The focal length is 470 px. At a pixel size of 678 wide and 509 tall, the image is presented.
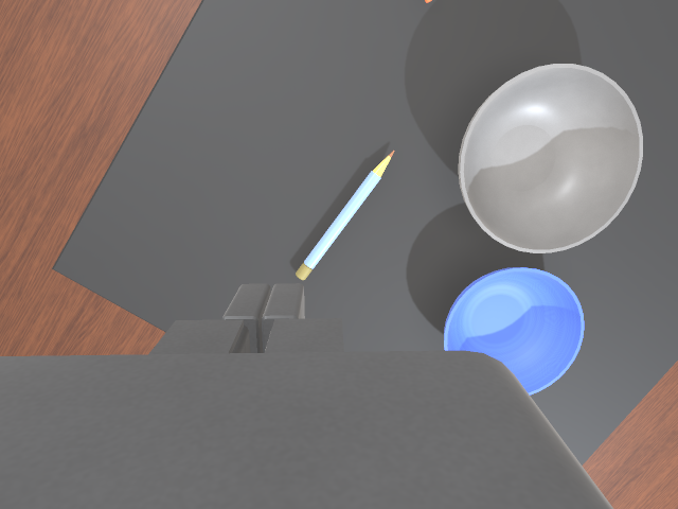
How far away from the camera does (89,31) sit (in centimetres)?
106.0

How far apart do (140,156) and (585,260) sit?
425 mm

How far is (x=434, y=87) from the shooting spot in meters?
0.411

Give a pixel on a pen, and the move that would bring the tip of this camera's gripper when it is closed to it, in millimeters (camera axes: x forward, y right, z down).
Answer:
(342, 218), offset (299, 21, -52)

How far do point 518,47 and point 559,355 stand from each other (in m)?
0.283

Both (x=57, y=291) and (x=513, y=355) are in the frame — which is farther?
(x=57, y=291)

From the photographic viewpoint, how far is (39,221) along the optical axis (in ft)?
3.818

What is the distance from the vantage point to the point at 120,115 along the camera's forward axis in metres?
1.110

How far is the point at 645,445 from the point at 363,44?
1582mm

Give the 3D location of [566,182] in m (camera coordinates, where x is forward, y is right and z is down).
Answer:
(0.430, 0.206, -0.065)

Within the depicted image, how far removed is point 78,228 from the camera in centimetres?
42.6

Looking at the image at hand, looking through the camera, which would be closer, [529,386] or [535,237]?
[535,237]

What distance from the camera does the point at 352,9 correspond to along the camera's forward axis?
0.391 meters

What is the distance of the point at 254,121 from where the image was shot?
41.0 cm

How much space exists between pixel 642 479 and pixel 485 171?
1.538 meters

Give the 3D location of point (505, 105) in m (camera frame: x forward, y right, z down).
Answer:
(0.403, 0.142, -0.127)

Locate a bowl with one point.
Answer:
(551,158)

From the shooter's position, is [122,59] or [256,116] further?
[122,59]

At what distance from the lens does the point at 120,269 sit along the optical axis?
0.438 m
